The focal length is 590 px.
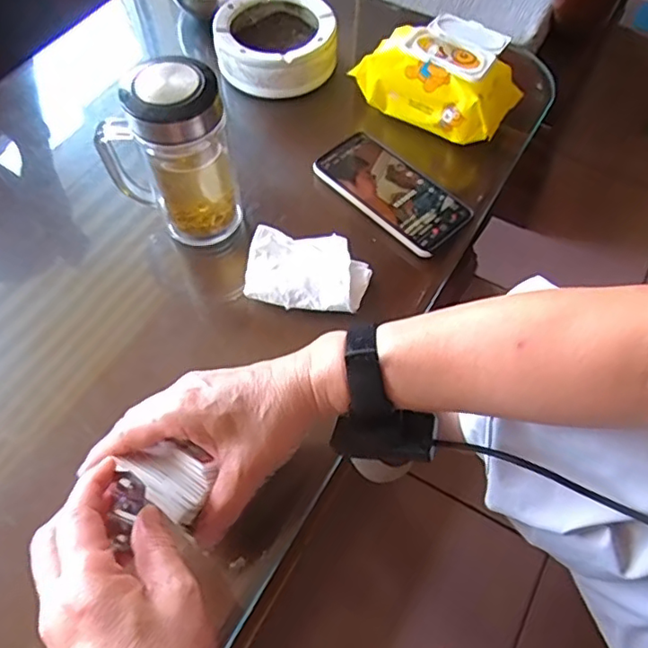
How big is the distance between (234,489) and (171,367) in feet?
0.619

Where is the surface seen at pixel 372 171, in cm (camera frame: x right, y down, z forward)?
(5.1, -16.0, 61.3)

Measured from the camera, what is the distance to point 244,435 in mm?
361

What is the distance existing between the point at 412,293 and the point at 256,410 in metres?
0.250

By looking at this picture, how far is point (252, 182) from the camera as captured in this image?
0.597 metres

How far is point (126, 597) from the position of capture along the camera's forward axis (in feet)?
0.921

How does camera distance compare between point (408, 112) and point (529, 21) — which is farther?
point (529, 21)

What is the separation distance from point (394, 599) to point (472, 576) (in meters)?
0.145

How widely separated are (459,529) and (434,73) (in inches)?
31.05

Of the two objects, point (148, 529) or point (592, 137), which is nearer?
point (148, 529)

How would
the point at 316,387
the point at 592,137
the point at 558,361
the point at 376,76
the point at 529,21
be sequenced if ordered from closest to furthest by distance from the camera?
1. the point at 558,361
2. the point at 316,387
3. the point at 376,76
4. the point at 529,21
5. the point at 592,137

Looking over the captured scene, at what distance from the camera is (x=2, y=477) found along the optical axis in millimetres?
468

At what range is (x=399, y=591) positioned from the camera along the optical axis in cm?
105.0

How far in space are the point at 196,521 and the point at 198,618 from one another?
7.9 centimetres

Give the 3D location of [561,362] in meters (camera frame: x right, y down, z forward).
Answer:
(0.131, 0.021, 0.320)

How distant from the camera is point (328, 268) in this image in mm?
521

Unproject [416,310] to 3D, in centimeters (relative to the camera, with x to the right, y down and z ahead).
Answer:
(8.9, -1.3, 55.4)

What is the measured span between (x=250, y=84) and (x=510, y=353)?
49.4 centimetres

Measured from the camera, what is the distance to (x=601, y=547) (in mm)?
379

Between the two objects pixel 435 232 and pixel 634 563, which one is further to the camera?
pixel 435 232

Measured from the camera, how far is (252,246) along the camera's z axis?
54.3 centimetres

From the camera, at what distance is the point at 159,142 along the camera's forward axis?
1.535 ft

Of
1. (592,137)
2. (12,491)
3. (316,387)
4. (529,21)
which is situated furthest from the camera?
(592,137)
